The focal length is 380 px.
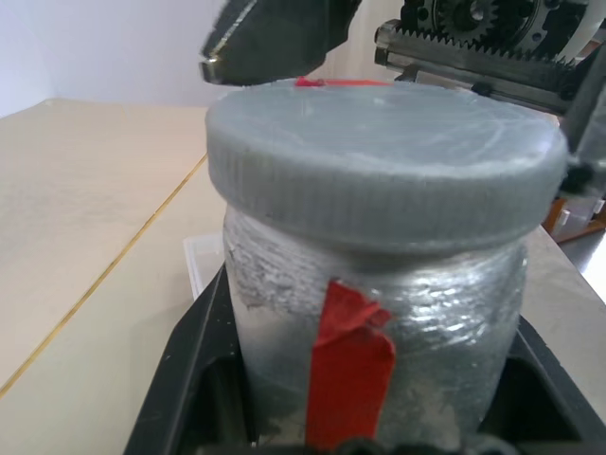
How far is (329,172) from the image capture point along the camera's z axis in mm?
50

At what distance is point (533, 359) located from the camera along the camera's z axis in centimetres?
6.2

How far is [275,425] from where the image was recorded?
6.2 cm

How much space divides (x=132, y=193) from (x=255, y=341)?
35.7 centimetres

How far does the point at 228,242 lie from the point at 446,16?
0.308 feet

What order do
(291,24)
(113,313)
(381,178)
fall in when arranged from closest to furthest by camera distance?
1. (381,178)
2. (291,24)
3. (113,313)

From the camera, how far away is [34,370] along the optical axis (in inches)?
8.03

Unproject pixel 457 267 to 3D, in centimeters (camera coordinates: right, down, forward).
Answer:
(2.3, 0.6, 5.5)

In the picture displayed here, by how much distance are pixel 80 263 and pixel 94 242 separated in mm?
29

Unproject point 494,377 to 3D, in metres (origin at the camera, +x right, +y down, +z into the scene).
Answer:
(0.032, 0.025, 0.062)

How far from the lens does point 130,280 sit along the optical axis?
265 mm

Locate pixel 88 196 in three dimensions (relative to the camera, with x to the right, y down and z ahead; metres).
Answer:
(-0.214, -0.033, 0.369)

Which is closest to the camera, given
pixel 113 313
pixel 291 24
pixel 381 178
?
pixel 381 178

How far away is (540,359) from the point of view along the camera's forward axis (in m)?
0.062

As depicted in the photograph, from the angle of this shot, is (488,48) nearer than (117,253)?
Yes

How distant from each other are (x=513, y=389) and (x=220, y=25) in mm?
84

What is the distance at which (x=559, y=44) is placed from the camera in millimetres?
92

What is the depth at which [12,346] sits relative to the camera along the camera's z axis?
21.6 centimetres

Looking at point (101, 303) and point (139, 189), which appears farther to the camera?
point (139, 189)

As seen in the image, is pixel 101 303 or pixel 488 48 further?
pixel 101 303

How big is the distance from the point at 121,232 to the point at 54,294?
3.04 inches

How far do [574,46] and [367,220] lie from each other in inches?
3.19

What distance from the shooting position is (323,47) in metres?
0.105
